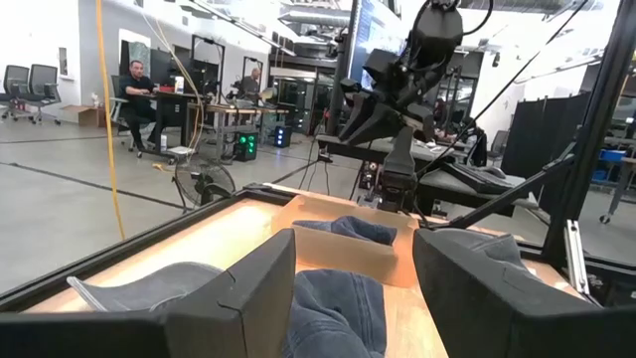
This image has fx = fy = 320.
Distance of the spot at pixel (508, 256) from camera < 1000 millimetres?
yep
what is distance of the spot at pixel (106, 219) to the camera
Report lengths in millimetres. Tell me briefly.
The depth of the spot at pixel (106, 219) is 2453 millimetres.
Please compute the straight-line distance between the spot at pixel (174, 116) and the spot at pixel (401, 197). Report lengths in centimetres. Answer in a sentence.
A straight line from the spot at pixel (174, 116) to the spot at pixel (401, 197) would be 436.1 centimetres long.
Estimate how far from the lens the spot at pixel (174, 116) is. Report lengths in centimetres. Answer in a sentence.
The spot at pixel (174, 116) is at a depth of 440.9 centimetres.
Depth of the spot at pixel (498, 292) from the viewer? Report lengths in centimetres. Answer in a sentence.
The spot at pixel (498, 292) has a depth from the camera of 6.3 centimetres.
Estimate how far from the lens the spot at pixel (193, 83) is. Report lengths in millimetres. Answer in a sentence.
Measured from the camera, the spot at pixel (193, 83) is 4402 millimetres away.
